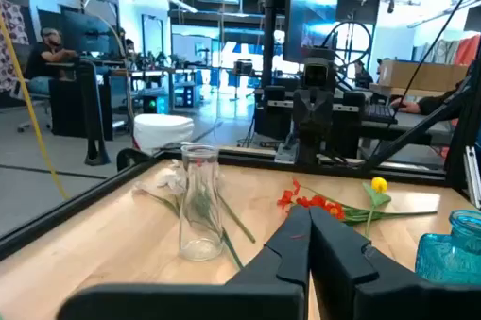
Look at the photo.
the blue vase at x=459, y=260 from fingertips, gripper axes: right by 5.8 inches, down by 4.3 inches, forward by 5.1 inches
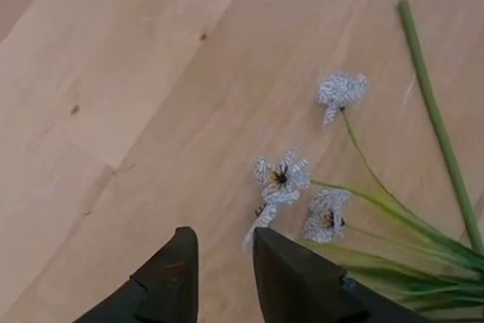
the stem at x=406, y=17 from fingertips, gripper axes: right by 5.0 inches, up by 2.8 inches, forward by 6.5 inches
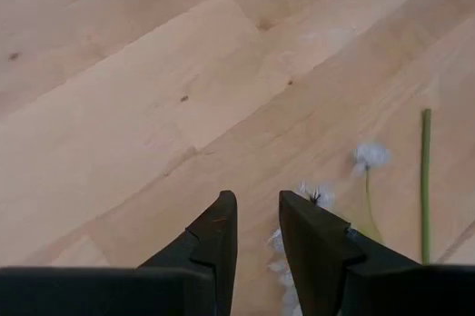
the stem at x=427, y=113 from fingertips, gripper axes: right by 6.5 inches, up by 0.1 inches, forward by 6.3 inches
